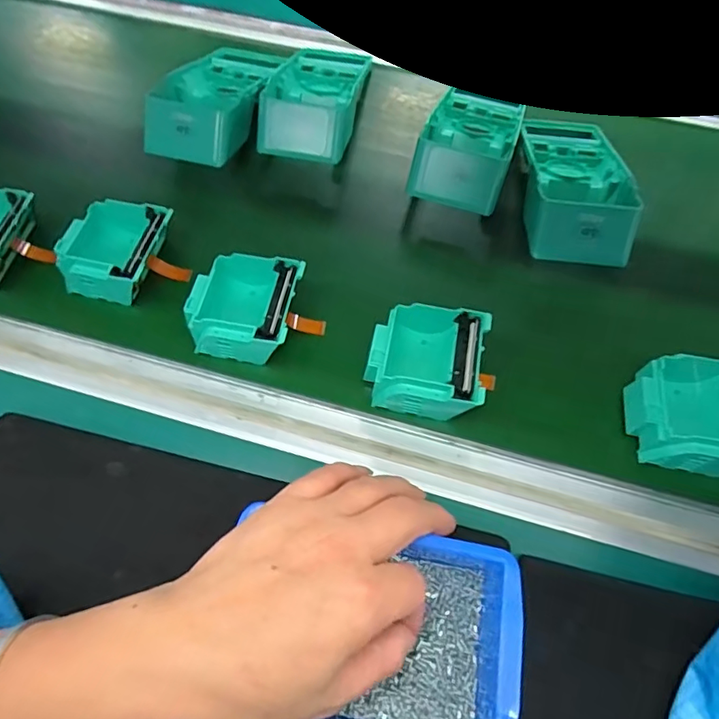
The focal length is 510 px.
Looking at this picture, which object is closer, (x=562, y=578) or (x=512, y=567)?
(x=512, y=567)

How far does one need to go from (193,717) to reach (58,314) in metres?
0.397

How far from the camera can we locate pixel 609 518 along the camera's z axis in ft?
1.051

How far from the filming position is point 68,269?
0.386m

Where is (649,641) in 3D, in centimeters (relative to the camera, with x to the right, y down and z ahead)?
(15.8, 15.4, 27.8)

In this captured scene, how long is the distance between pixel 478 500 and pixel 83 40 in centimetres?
86.1

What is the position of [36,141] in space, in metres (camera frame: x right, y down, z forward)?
(-0.475, -0.321, 0.751)

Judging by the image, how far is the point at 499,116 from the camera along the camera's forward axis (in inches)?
19.67

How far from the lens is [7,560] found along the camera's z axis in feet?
0.987

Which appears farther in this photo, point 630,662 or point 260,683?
point 630,662

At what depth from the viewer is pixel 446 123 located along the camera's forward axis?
49.6 cm

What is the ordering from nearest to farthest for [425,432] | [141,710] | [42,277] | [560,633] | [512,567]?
1. [141,710]
2. [512,567]
3. [560,633]
4. [425,432]
5. [42,277]

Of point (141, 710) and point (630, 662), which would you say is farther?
point (630, 662)

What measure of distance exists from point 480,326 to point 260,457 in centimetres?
18.9

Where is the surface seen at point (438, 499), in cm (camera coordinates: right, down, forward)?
(5.1, 9.1, 33.1)

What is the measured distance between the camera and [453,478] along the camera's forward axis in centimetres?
34.1

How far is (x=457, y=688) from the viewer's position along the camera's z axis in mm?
265

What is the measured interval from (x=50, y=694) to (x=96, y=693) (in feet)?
0.063

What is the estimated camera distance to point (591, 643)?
28.6 centimetres

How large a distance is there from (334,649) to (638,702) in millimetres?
181

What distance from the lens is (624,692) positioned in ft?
0.898

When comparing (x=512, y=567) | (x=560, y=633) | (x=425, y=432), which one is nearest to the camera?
(x=512, y=567)

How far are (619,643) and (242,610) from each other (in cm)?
21.2
